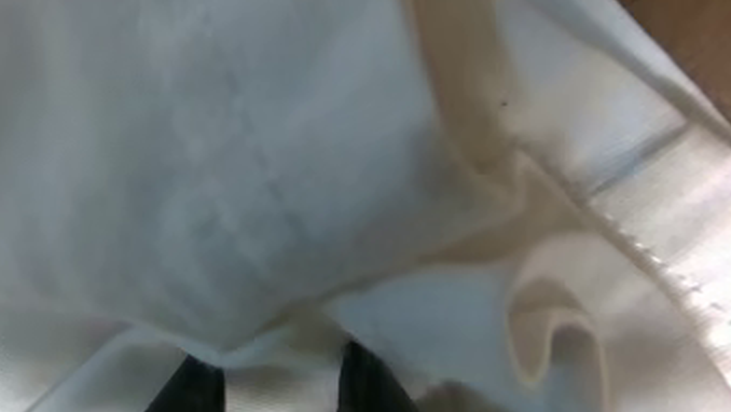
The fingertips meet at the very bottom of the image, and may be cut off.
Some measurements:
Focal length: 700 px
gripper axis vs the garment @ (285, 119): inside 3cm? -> No.
